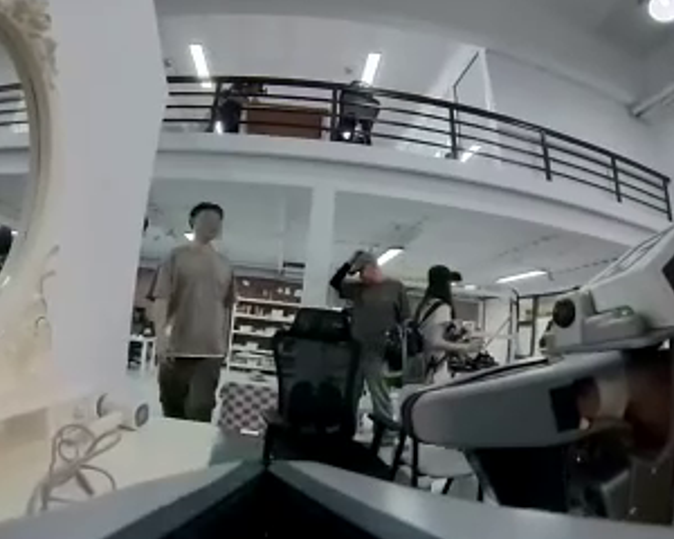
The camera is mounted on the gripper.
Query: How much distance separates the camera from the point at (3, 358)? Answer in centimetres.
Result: Approx. 45.5 cm
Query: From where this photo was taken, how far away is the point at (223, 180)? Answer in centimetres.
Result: Approx. 321.0 cm
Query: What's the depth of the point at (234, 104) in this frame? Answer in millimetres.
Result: Approx. 3577 mm
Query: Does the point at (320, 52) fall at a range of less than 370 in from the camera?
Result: Yes
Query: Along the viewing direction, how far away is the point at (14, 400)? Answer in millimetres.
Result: Approx. 418 mm
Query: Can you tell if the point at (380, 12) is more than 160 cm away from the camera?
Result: Yes
